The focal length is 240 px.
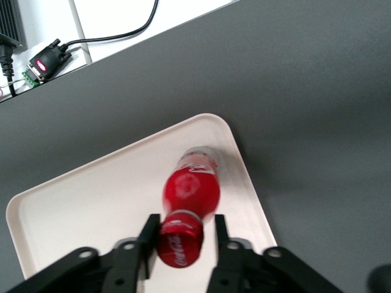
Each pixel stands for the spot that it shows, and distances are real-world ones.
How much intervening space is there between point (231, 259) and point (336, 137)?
0.251 metres

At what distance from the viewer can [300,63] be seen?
294mm

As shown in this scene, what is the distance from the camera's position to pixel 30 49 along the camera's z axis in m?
0.377

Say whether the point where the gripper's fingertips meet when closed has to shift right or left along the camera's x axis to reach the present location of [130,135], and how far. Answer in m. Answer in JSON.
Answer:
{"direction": "left", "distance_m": 0.087}

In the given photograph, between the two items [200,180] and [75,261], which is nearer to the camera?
[75,261]

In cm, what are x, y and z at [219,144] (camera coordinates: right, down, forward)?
(2.8, -0.3, 31.0)

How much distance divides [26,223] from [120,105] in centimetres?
24.1

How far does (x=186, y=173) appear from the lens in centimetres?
19.3

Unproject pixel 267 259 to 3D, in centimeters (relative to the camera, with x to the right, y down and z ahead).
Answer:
(2.9, 4.7, 9.8)

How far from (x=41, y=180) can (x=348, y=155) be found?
1.429ft

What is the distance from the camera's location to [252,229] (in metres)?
0.302

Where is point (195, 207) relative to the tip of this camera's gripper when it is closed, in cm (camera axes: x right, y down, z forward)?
(0.8, -0.9, 1.6)

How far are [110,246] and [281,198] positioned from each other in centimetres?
24.9

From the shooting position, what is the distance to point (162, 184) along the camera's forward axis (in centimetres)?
32.5

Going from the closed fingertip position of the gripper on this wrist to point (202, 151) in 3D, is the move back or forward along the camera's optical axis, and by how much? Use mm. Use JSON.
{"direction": "forward", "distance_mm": 132}

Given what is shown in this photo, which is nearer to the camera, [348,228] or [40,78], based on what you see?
[348,228]

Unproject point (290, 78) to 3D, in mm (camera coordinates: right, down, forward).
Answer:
(117, -87, 296)

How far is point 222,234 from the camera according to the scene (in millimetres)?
120

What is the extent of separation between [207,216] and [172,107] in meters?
0.188

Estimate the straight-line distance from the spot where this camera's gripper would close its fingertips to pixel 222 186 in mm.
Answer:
160

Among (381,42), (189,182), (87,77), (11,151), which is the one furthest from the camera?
(11,151)

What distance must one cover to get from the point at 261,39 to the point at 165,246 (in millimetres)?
278

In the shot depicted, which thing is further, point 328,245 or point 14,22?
point 14,22

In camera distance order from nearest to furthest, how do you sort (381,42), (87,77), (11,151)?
(381,42), (87,77), (11,151)

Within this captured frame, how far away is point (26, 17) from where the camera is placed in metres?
0.381

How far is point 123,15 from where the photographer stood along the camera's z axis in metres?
0.352

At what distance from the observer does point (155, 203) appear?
1.073 ft
